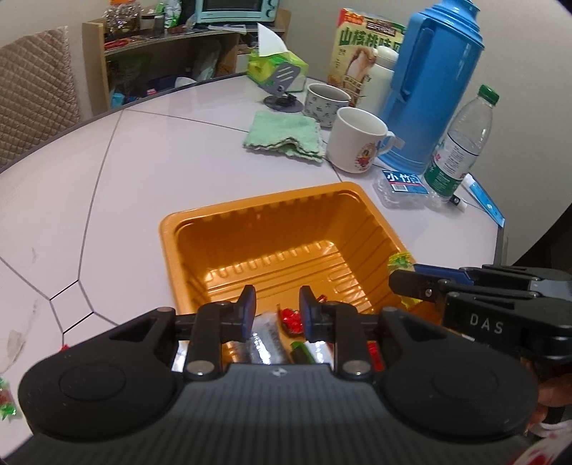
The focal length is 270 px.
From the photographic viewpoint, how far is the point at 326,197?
281 millimetres

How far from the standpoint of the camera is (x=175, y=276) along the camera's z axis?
186 millimetres

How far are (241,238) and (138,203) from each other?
156 mm

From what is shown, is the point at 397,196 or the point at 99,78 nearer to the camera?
the point at 397,196

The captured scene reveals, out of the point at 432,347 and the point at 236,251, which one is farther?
the point at 236,251

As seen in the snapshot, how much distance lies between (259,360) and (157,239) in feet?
0.575

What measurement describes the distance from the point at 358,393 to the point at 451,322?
0.369 ft

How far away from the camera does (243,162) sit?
1.285 feet

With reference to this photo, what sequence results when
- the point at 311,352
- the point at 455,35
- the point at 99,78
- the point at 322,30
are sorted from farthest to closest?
the point at 322,30
the point at 99,78
the point at 455,35
the point at 311,352

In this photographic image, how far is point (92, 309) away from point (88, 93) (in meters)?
1.253

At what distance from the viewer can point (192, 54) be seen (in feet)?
3.696

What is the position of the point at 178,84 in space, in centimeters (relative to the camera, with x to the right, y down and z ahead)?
(-44.8, -63.2, 100.7)

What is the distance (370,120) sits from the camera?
1.305ft

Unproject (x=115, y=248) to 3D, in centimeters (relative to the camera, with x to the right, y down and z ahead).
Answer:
(-18.6, 2.5, 26.2)

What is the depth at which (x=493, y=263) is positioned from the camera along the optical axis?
1.175ft

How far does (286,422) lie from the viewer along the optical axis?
0.043 metres

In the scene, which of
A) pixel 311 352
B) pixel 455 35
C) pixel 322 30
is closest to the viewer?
pixel 311 352

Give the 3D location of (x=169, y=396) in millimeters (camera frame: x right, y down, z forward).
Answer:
(-24, 38, 47)

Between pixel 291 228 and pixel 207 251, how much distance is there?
91 mm

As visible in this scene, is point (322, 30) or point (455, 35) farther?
point (322, 30)

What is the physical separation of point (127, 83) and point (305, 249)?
125.5 centimetres

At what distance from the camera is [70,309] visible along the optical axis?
0.668 feet

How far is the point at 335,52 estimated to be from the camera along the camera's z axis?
505mm
